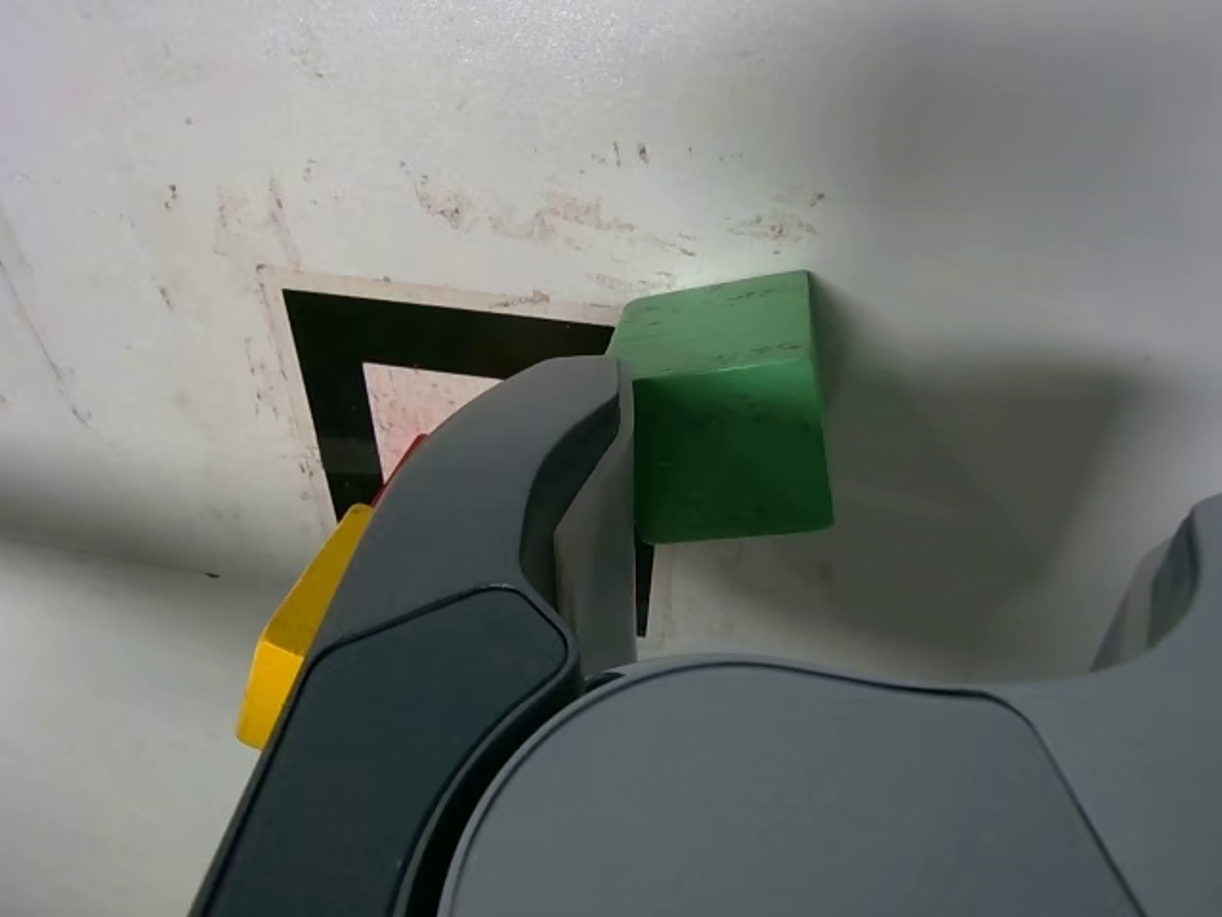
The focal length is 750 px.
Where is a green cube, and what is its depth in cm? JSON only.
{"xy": [718, 358], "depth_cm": 13.3}
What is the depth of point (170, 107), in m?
0.158
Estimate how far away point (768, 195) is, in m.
0.148
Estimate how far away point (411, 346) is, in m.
0.185
